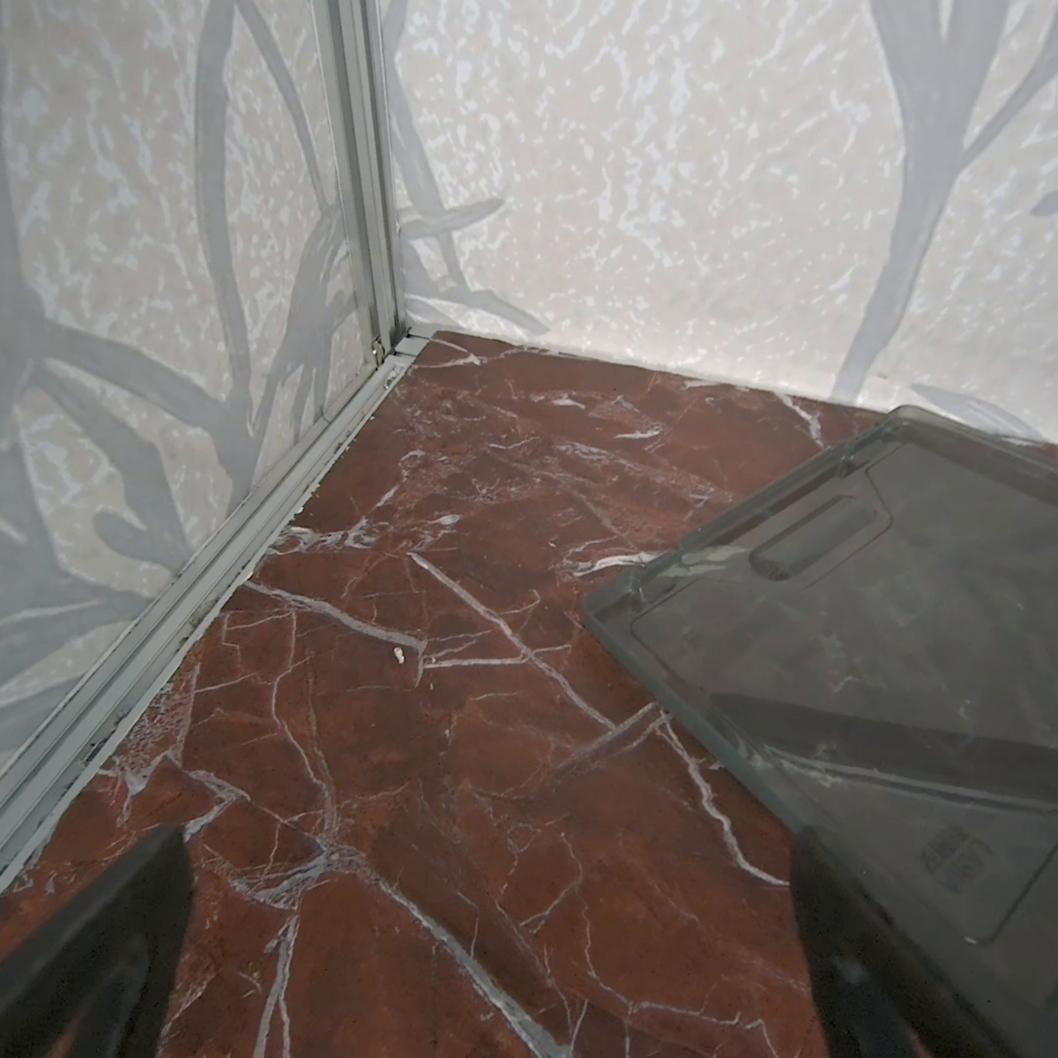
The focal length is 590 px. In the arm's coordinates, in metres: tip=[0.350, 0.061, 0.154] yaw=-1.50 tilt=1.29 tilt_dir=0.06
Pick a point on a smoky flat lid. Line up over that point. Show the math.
Smoky flat lid: pixel (938, 685)
Going straight down, the gripper lands at: (485, 1046)
Offset right in the image ≈ 0.216 m
Offset up in the image ≈ 0.122 m
Image right, in the arm's axes = (cos(yaw), sin(yaw)) = (cos(-1.50), sin(-1.50)) = (0.071, -0.997)
Image up, in the arm's axes = (-sin(yaw), cos(yaw)) = (0.997, 0.071)
Move = offset right × image right + offset up × image up = 0.216 × (0.071, -0.997) + 0.122 × (0.997, 0.071) = (0.137, -0.207) m
Target = tip + move = (0.350, 0.061) + (0.137, -0.207) = (0.487, -0.146) m
Length of the move = √(0.137² + (-0.207)²) = 0.248 m
Already lined up (within 0.02 m)? 0.248 ≥ 0.02, so no
